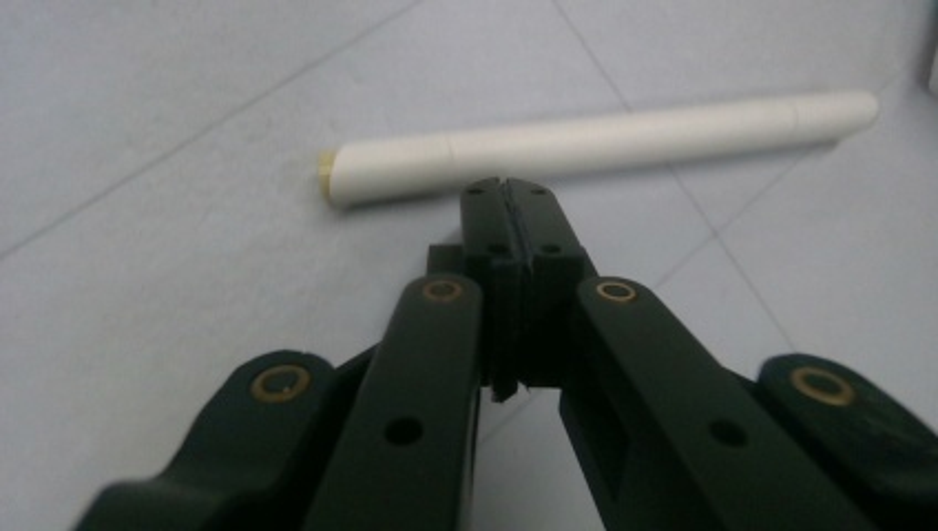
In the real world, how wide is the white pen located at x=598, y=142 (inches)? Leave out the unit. 0.5
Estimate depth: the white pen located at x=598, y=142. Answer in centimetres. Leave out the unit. 12.1
